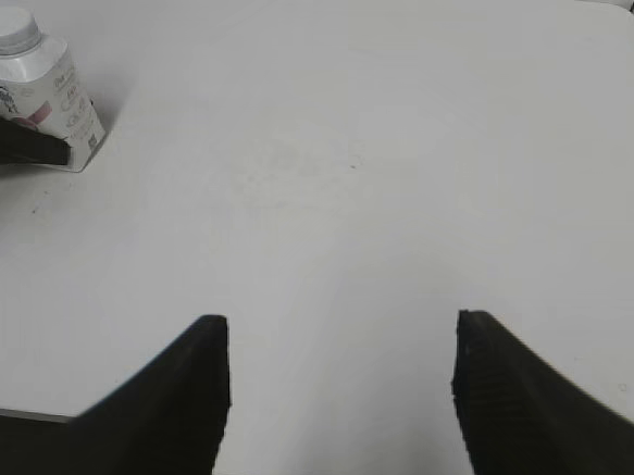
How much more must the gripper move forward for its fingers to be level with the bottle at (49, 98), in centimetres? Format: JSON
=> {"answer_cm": 31.0}
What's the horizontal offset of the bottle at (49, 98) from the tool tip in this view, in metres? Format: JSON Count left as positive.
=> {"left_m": 0.211}
